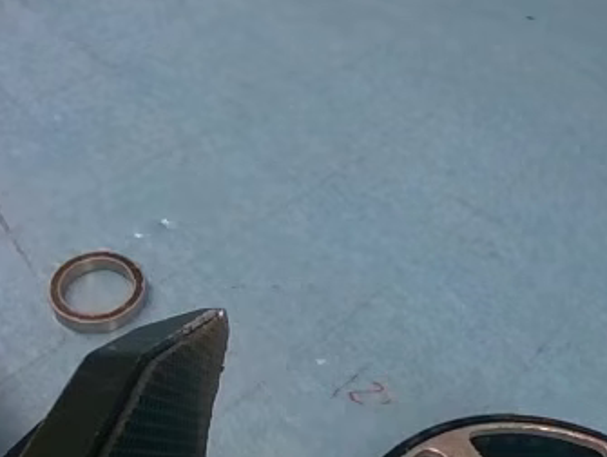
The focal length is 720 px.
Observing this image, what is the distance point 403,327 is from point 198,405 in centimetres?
9.1

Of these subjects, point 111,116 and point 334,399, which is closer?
point 334,399

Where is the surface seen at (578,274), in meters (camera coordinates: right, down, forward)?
(0.079, 0.013, 0.198)

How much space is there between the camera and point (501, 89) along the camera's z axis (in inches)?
9.98

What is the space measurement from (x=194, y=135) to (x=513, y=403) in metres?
0.118

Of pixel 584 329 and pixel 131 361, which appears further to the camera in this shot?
pixel 584 329

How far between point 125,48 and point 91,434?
0.618 ft

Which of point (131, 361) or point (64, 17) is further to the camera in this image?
point (64, 17)

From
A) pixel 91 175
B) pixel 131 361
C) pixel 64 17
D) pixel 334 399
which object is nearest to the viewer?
pixel 131 361

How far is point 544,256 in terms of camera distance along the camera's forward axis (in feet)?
0.659

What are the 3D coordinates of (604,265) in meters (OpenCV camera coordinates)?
(0.089, 0.011, 0.202)

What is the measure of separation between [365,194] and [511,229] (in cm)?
4.5

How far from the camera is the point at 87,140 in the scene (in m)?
0.208

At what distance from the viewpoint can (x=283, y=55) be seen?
24.9 centimetres

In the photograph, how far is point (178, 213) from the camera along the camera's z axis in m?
0.194

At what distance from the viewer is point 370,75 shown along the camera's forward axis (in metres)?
0.248

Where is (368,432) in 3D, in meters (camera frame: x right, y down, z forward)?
(0.015, 0.045, 0.156)

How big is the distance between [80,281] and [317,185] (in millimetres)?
70

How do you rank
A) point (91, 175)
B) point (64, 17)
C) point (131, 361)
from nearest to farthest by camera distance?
1. point (131, 361)
2. point (91, 175)
3. point (64, 17)

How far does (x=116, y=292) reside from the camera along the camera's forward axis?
174 mm

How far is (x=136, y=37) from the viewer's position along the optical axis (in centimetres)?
24.3

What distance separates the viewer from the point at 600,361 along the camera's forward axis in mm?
179

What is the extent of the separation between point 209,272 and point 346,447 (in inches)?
2.20
